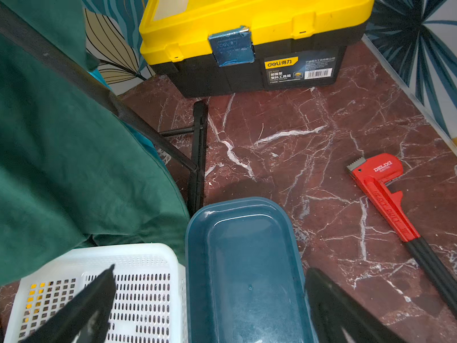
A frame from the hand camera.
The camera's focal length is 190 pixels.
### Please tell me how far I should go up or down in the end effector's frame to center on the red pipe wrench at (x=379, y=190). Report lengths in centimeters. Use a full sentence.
The TCP, moving up or down in gripper coordinates to center on the red pipe wrench at (x=379, y=190), needs to go 6.3 cm down.

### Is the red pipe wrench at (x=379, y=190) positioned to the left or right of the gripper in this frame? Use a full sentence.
With respect to the fingers, the red pipe wrench at (x=379, y=190) is located on the right.

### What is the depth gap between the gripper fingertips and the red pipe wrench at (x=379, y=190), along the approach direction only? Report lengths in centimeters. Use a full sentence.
For the fingertips to be even with the red pipe wrench at (x=379, y=190), the arm must advance 17.7 cm.

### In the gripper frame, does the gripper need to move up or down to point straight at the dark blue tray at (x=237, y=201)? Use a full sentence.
For pointing at the dark blue tray at (x=237, y=201), the required vertical shift in the gripper's own frame is down.

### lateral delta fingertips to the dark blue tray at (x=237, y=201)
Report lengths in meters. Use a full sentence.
The sideways correction needed to align the end effector with the dark blue tray at (x=237, y=201) is 0.041 m to the right.

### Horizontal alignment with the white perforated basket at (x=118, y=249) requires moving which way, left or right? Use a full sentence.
Compared with the jaws, the white perforated basket at (x=118, y=249) is off to the left.

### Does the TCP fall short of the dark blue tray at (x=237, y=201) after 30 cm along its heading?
no

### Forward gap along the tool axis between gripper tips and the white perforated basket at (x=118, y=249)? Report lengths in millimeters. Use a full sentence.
Along where the gripper points, the separation between its tips and the white perforated basket at (x=118, y=249) is 157 mm.

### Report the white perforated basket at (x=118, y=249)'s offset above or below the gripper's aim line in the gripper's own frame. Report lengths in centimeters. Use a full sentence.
For the arm to point straight at the white perforated basket at (x=118, y=249), its up/down shift in the end effector's frame is 15.6 cm down.

